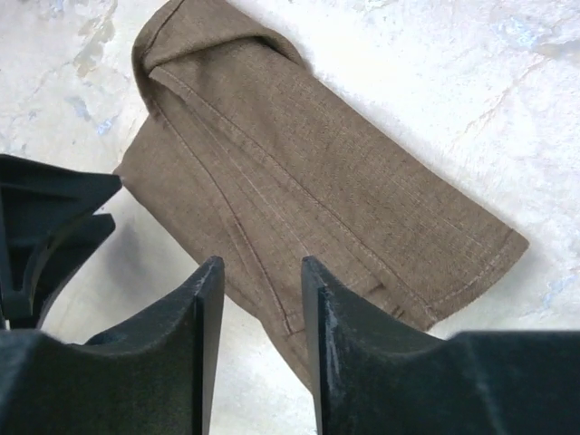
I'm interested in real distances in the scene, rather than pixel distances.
Question: How far off is point (x=162, y=125) from point (x=420, y=45)?
Answer: Approx. 0.184 m.

Question: How far into the scene is point (x=420, y=45), counting from the camera?
Answer: Approx. 0.232 m.

Question: Say the depth of point (x=42, y=206).
Answer: Approx. 0.228 m.

